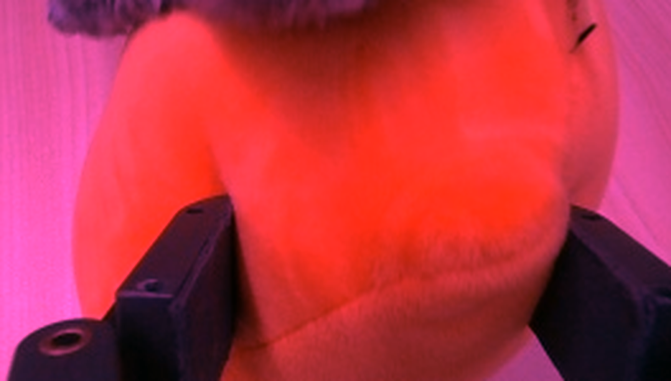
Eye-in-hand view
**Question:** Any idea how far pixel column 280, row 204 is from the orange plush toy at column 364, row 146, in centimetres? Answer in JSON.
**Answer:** {"result_cm": 1.5}

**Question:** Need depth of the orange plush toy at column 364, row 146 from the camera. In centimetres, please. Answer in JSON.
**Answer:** {"result_cm": 7.9}

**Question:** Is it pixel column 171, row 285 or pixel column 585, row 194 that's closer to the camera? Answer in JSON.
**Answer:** {"result": "pixel column 171, row 285"}

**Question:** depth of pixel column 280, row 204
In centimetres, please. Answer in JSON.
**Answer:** {"result_cm": 8.1}

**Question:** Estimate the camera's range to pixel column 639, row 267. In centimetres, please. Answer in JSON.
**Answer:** {"result_cm": 7.5}

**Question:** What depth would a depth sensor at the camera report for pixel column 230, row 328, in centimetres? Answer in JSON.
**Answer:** {"result_cm": 8.7}

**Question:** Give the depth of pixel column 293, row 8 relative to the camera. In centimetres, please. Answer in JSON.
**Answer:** {"result_cm": 7.3}

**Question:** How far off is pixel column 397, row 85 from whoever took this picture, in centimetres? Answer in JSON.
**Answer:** {"result_cm": 7.8}

